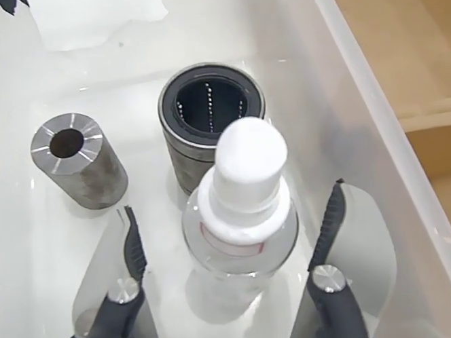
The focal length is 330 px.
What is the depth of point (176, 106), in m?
0.155
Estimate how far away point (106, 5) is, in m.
0.188
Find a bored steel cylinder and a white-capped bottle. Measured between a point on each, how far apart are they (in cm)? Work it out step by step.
Bored steel cylinder: pixel (79, 163), depth ≈ 16.6 cm
White-capped bottle: pixel (242, 229), depth ≈ 9.0 cm
Difference across the image ≈ 8.7 cm
Depth difference = 16.6 − 9.0 = 7.6 cm
Straight-line distance = √(difference across the image² + depth difference²) = √(8.7² + 7.6²) = 11.6 cm
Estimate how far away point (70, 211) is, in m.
0.210
